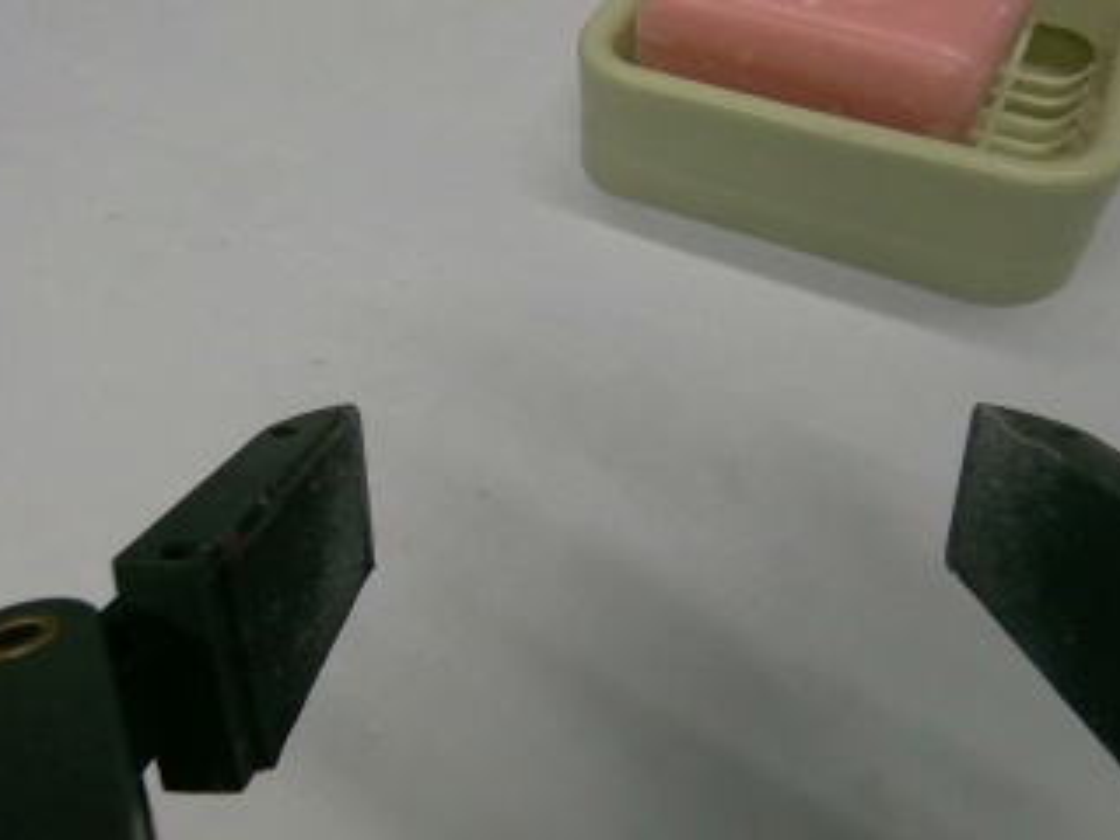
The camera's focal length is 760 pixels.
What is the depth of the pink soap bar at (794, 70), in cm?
15.8
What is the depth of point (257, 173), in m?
0.21
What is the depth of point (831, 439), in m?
0.15
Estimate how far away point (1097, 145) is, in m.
0.15
